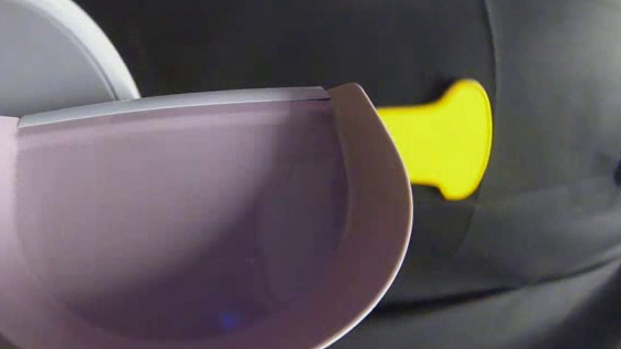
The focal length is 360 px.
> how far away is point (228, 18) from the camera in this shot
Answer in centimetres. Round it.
31
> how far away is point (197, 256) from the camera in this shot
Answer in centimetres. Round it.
14
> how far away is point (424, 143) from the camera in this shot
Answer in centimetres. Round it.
40
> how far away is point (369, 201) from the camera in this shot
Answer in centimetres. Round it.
16
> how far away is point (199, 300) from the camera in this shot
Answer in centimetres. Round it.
13
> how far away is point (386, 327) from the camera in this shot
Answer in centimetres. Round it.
55
